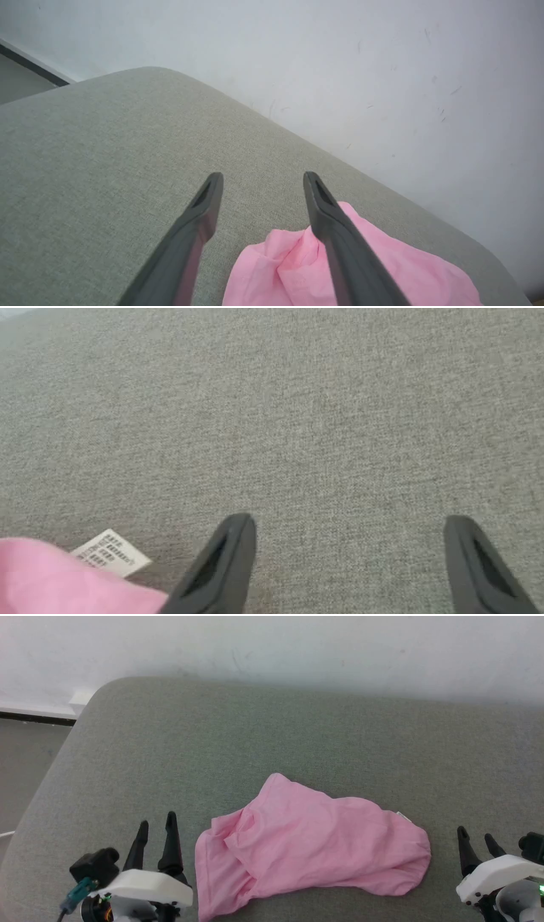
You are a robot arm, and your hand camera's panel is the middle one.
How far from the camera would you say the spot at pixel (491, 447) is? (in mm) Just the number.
170
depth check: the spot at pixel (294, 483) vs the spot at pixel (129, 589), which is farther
spot at pixel (294, 483)
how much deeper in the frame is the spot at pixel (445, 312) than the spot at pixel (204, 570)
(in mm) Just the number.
131
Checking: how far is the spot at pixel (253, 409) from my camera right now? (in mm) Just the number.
227
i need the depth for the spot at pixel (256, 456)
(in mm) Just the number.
208
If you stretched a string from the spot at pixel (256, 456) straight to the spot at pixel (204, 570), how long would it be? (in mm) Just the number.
117
